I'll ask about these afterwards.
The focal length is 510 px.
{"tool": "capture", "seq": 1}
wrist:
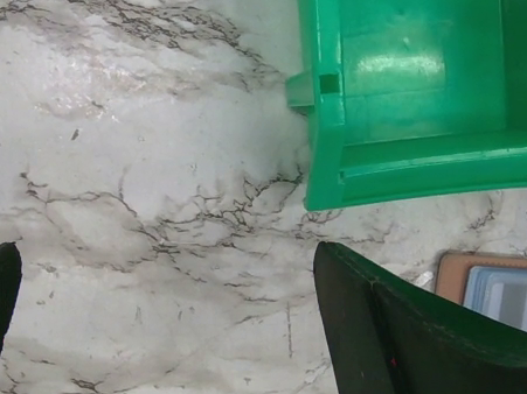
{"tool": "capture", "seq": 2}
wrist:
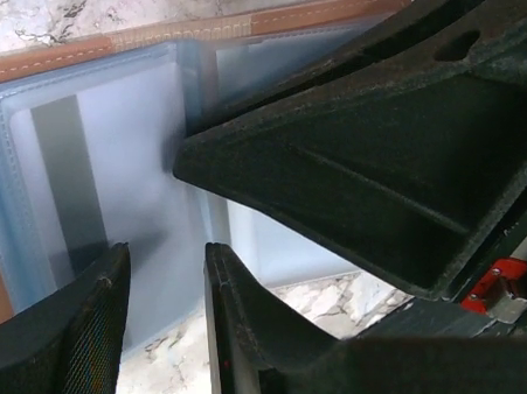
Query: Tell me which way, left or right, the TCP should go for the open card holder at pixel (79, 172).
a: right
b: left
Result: b
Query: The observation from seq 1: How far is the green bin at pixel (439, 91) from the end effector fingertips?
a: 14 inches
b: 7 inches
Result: b
